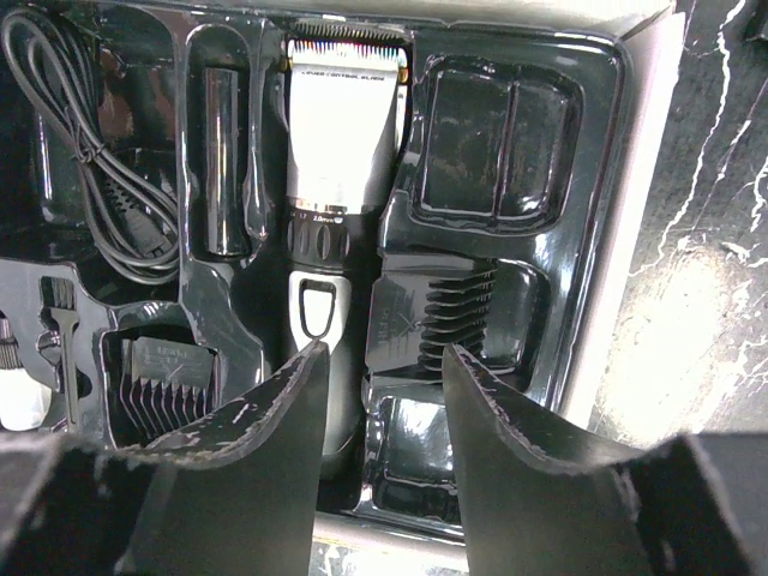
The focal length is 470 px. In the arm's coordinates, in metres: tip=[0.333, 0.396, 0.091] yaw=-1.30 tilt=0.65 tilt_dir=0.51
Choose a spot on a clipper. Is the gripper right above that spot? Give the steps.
Clipper: at (348, 95)
Going straight down, the gripper lands at: (396, 327)
Error right in the image ≈ -0.018 m
Error up in the image ≈ 0.082 m
Image right, in the arm's axes = (cos(yaw), sin(yaw)) = (cos(-1.30), sin(-1.30)) = (0.267, -0.964)
Image up, in the arm's axes = (-sin(yaw), cos(yaw)) = (0.964, 0.267)
Move = error right × image right + error up × image up = -0.018 × (0.267, -0.964) + 0.082 × (0.964, 0.267) = (0.074, 0.039) m
Goal = tip + move = (0.333, 0.396) + (0.074, 0.039) = (0.407, 0.435) m
Length of the move = √(0.074² + 0.039²) = 0.084 m
Lined up (within 0.02 m)? 0.084 ≥ 0.02, so no
